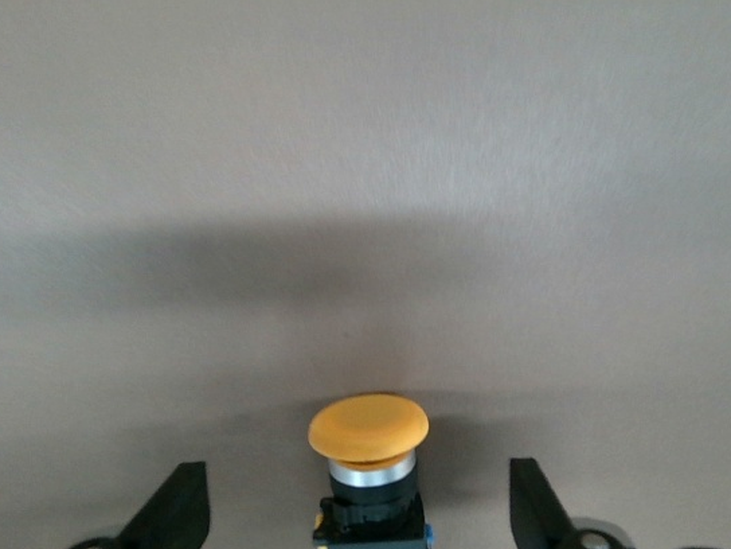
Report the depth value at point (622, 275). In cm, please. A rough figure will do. about 18 centimetres
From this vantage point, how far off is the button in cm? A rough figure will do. about 17 centimetres
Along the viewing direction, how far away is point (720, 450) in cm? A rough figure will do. about 18 centimetres
